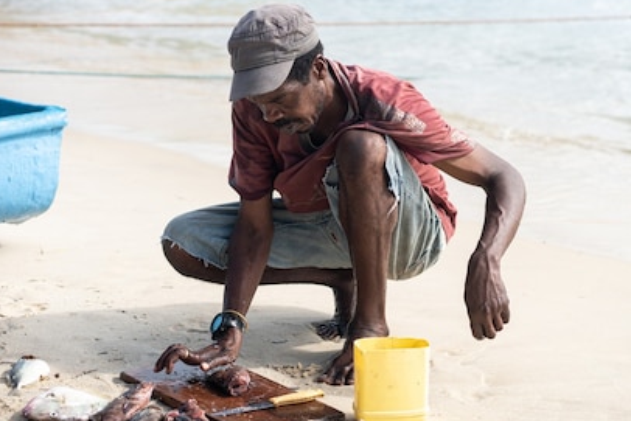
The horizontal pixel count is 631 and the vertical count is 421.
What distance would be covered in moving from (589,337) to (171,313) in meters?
1.32

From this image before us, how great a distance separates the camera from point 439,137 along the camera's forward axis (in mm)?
3124

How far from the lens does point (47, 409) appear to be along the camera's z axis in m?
2.90

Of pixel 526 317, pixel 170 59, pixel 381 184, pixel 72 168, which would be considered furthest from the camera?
pixel 170 59

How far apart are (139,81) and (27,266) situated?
5.19 meters

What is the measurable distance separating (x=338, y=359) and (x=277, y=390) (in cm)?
25

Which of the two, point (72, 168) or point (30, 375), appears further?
point (72, 168)

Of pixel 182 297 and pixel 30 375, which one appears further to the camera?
pixel 182 297

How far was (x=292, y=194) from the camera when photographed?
330 cm

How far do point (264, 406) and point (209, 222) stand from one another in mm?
669

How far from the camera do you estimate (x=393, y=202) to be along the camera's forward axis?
3.13 metres

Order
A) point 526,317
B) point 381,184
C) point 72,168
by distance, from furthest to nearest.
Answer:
point 72,168, point 526,317, point 381,184

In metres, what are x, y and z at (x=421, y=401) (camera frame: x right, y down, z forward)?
(0.26, 0.46, 2.92)

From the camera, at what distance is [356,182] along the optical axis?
10.0 feet

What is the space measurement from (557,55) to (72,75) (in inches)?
177

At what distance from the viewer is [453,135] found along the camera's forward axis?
3.16 meters

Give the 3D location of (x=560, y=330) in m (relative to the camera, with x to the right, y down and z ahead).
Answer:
(0.78, 0.38, 3.80)

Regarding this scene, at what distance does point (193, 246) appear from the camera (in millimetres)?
3458

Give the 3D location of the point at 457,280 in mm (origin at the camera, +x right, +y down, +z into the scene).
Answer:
(516, 254, 4356)

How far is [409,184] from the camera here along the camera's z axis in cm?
319

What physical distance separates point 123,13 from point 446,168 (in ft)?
38.7

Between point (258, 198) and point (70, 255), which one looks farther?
point (70, 255)

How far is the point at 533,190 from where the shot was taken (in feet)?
19.9
